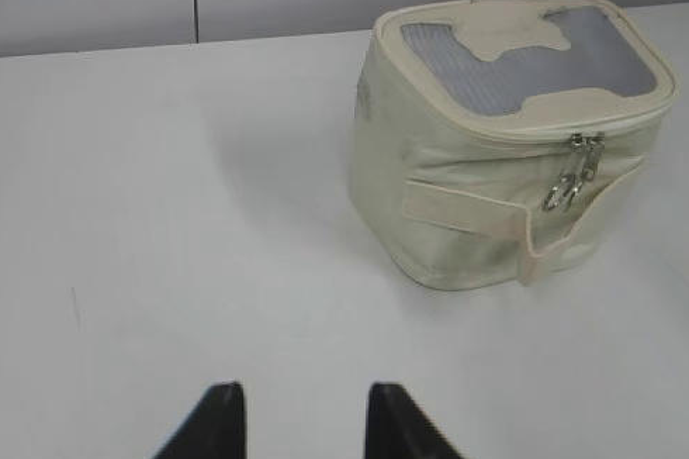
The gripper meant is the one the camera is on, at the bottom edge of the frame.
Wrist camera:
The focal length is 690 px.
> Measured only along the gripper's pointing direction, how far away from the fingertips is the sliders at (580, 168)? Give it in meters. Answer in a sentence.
The along-axis distance from the fingertips to the sliders at (580, 168) works out to 0.299 m.
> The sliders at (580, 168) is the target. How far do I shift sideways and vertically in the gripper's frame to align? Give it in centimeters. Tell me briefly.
Move 16.6 cm right and 3.0 cm down.
